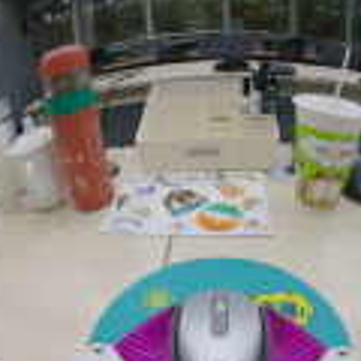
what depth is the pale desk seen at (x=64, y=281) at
25.3 cm or so.
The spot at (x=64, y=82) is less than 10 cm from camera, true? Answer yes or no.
no
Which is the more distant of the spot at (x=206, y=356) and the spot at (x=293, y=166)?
It would be the spot at (x=293, y=166).
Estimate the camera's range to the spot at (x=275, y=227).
The depth is 28.9 cm.
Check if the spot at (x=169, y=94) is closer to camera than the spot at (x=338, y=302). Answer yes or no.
no
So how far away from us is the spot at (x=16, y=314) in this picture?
That's 21.4 cm.
